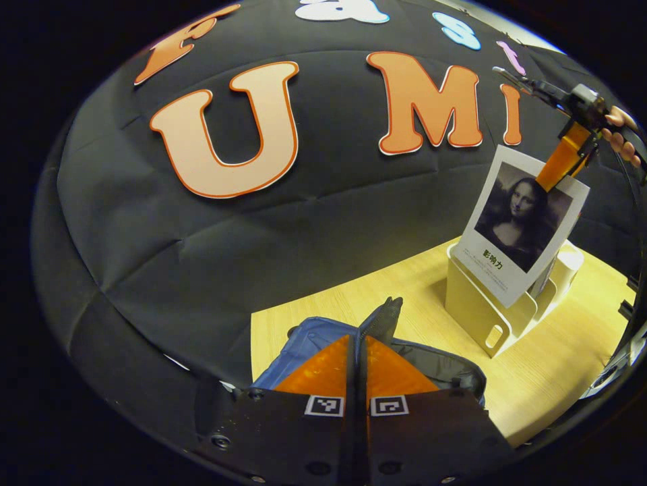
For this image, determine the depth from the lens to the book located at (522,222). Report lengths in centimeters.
22.6

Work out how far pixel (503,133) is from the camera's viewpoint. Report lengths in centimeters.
43.6

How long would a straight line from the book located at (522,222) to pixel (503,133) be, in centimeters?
52.3

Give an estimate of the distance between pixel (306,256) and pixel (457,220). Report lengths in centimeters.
52.1

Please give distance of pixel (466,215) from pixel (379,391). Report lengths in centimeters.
75.7

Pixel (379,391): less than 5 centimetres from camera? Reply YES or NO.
NO.

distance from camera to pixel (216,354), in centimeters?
61.4

